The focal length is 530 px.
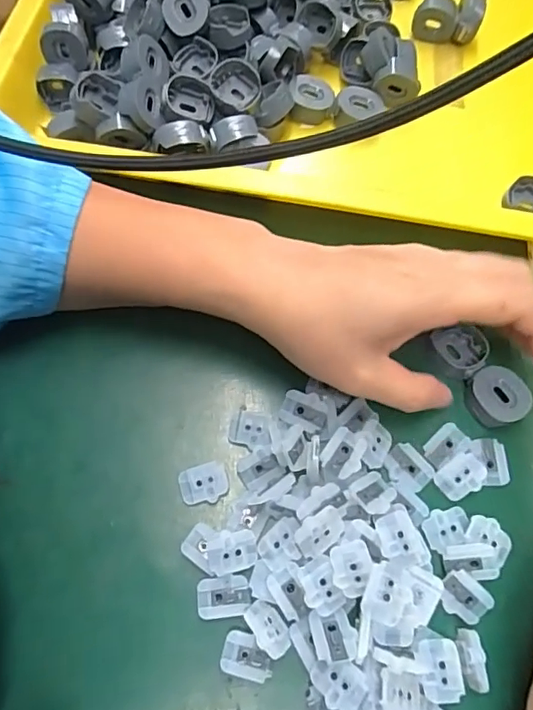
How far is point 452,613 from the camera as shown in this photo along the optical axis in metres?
0.224

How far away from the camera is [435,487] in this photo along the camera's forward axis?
246 millimetres

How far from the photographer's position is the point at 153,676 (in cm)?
21.6

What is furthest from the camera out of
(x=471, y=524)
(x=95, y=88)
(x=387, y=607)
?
(x=95, y=88)

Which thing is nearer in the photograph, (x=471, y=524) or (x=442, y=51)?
(x=471, y=524)

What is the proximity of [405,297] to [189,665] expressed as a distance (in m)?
0.173

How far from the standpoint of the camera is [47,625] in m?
0.221

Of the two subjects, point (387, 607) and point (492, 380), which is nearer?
point (387, 607)

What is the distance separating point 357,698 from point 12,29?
1.247ft

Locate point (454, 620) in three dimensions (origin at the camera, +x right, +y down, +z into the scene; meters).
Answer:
(0.079, 0.112, 0.225)

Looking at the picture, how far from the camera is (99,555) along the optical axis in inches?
9.12

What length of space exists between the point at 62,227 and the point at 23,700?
19.2cm

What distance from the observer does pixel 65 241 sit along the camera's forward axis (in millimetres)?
232

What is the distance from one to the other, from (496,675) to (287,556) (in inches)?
3.86

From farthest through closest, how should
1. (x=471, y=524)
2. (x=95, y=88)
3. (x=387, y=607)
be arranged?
(x=95, y=88) → (x=471, y=524) → (x=387, y=607)

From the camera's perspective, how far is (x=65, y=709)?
0.689 feet

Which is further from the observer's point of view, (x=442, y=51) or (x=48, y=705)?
(x=442, y=51)

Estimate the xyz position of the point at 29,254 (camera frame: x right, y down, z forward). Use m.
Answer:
(-0.102, -0.044, 0.230)

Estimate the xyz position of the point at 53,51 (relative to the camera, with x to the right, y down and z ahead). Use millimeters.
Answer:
(-122, -174, 304)

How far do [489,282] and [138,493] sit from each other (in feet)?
0.584

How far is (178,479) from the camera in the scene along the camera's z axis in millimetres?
244

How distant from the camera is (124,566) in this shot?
0.230 meters
